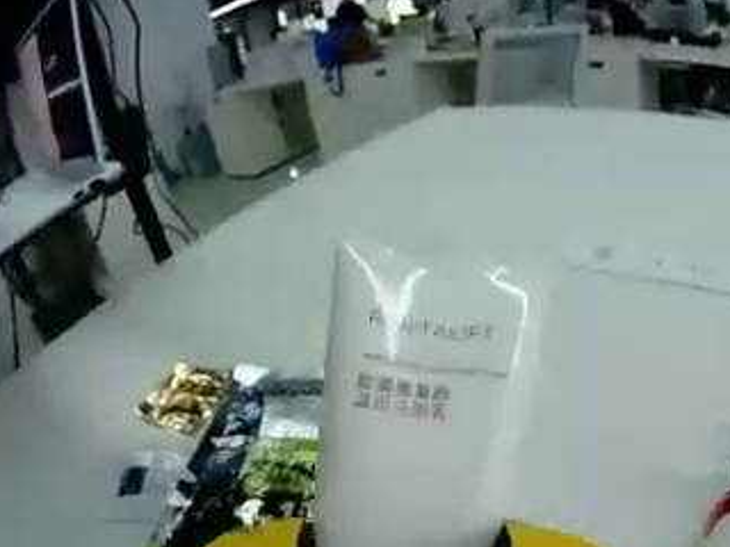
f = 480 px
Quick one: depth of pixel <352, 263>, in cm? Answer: Pixel <352, 263> sits about 10.0 centimetres away.
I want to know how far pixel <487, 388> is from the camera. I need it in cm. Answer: About 9.2 centimetres.
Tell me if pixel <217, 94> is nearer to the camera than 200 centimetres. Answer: No.
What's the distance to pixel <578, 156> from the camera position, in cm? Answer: 59.9 centimetres from the camera.
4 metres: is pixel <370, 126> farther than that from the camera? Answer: No.
